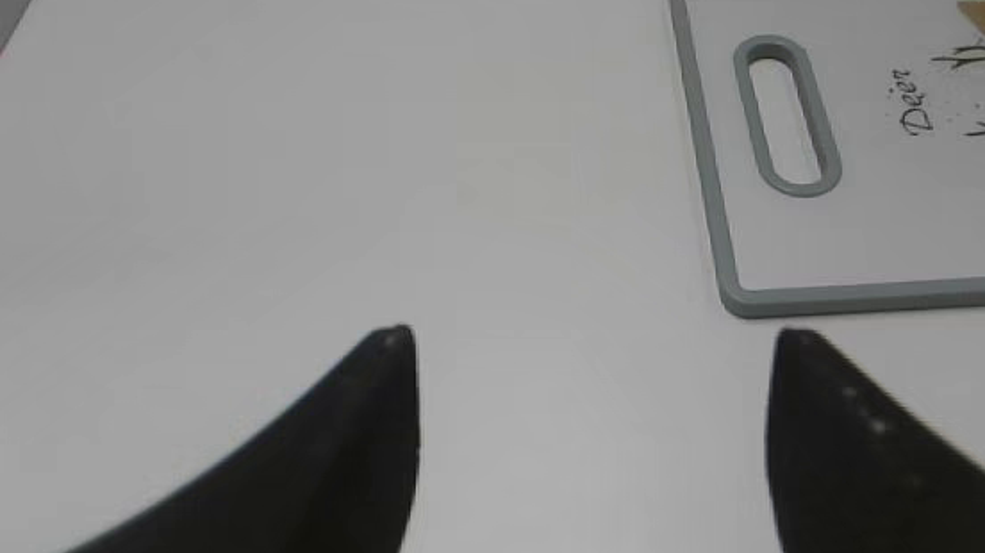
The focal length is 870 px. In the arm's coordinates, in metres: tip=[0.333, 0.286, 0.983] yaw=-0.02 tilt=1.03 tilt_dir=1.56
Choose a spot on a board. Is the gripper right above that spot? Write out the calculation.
Board: pixel (893, 291)
Spot straight below the gripper: below the image
Gap right in the image ~ 0.131 m
Gap up in the image ~ 0.144 m
Image right, in the arm's axes = (cos(yaw), sin(yaw)) = (cos(-0.02), sin(-0.02)) = (1.000, -0.020)
Image up, in the arm's axes = (-sin(yaw), cos(yaw)) = (0.020, 1.000)
Move = gap right * image right + gap up * image up = 0.131 * (1.000, -0.020) + 0.144 * (0.020, 1.000) = (0.134, 0.141) m
New position = tip + move = (0.333, 0.286) + (0.134, 0.141) = (0.467, 0.427) m
Distance to move = sqrt(0.134**2 + 0.141**2) = 0.195 m
Lined up (within 0.02 m)? 0.195 >= 0.02, so no
